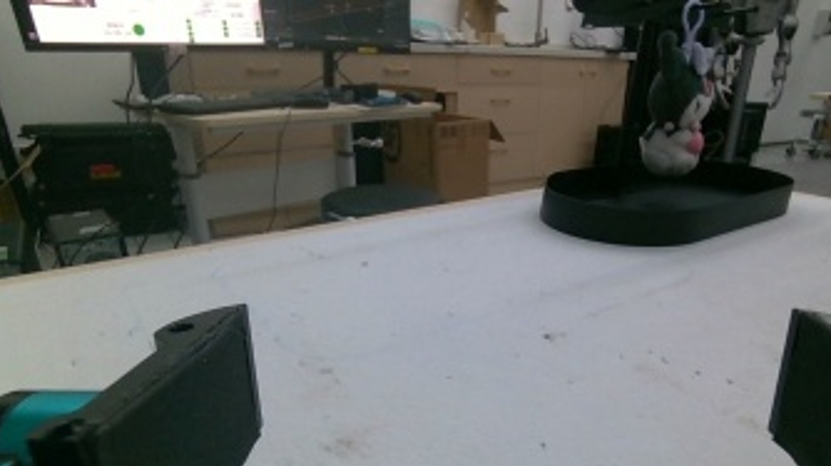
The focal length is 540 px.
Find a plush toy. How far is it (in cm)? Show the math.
Location: (682, 88)
Edges: (650, 98), (706, 108)
Size in the image = sqrt((706 - 650)^2 + (108 - 98)^2) = 57 px
Actual size: about 5.4 cm
Distance from the camera = focal length * actual size / size in the image = 540 * 5.4 / 57 = 51.2 cm
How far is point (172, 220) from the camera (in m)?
2.322
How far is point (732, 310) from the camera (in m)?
0.326
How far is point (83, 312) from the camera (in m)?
0.306
